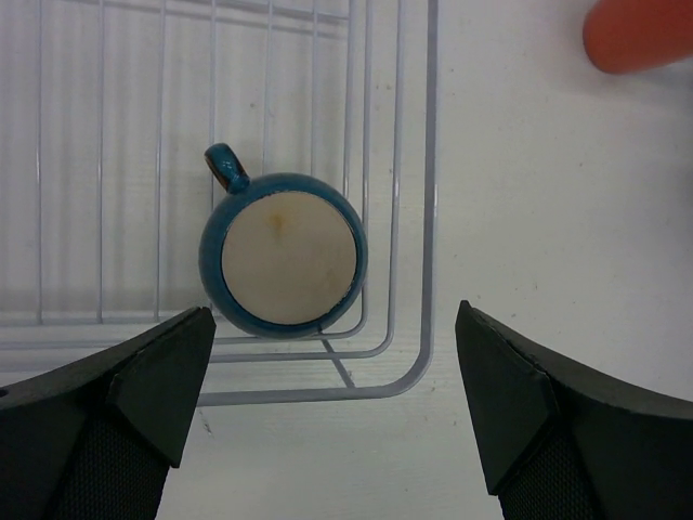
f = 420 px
**Question:** Trading the positions of the orange cup near <629, 35> and the light blue cup near <283, 291>, which of them, the orange cup near <629, 35> or the light blue cup near <283, 291>, moves to the left?
**Answer:** the orange cup

**Question:** Picture this frame reflected across its horizontal center line. On which side of the light blue cup near <283, 291>, right or left, does the orange cup near <629, 35> land?
**Answer:** right

**Question:** Trimming the image from the bottom edge upward, which of the orange cup near <629, 35> or the light blue cup near <283, 291> stays visible longer?
**Answer:** the orange cup

